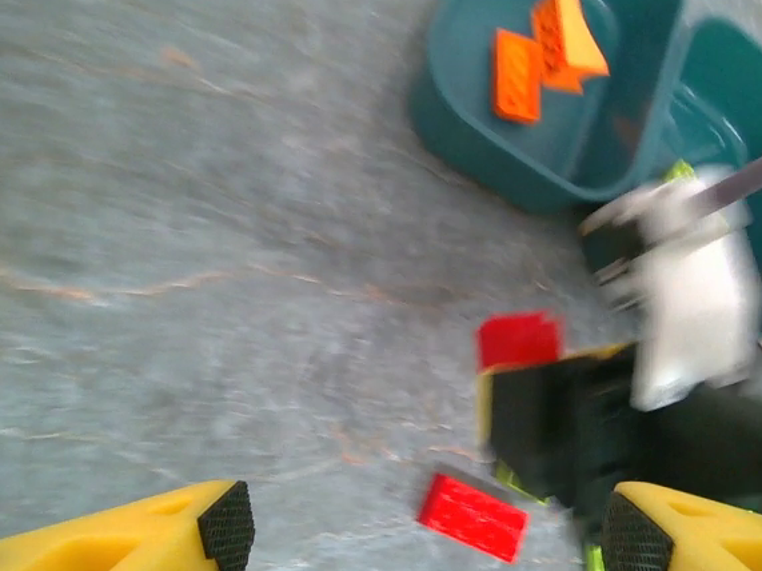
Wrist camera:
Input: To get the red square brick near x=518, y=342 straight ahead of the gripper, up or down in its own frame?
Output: down
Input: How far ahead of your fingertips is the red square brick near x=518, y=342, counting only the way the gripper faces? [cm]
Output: about 15.7 cm
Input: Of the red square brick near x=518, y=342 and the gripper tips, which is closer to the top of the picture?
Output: the red square brick near x=518, y=342
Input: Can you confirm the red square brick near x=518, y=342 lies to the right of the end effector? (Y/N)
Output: Y
